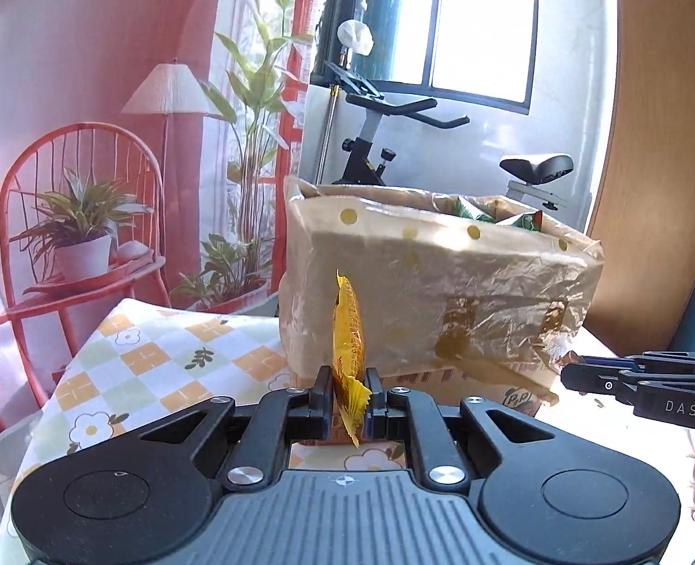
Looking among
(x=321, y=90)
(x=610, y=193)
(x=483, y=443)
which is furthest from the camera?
(x=321, y=90)

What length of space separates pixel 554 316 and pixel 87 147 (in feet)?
2.683

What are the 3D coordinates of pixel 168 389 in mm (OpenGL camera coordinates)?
(-210, -123, -348)

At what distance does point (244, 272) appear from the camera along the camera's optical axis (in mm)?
1041

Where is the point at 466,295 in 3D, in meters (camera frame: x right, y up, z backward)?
(0.092, -0.010, -0.252)

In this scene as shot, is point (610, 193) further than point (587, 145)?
No

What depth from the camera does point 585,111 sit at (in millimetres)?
922

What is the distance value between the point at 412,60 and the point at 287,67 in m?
0.848

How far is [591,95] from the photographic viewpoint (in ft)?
2.896

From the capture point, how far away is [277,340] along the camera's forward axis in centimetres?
47.2

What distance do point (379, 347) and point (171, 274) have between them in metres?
0.737

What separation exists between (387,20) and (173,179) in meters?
1.450

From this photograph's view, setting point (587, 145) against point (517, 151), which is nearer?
point (587, 145)

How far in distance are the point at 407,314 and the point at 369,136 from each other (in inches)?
43.85

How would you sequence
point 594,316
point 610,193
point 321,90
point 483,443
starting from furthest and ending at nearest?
point 321,90
point 594,316
point 610,193
point 483,443

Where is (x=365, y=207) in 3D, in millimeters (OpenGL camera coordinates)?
(12, 49, -219)

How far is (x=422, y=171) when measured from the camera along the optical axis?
4.589ft

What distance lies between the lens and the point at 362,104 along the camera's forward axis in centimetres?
96.7

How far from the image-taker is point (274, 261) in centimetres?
114.5

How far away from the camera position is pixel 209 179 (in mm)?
819

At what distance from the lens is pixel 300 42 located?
33.89 inches

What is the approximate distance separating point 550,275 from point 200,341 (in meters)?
0.428

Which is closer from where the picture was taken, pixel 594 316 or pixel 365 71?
pixel 594 316
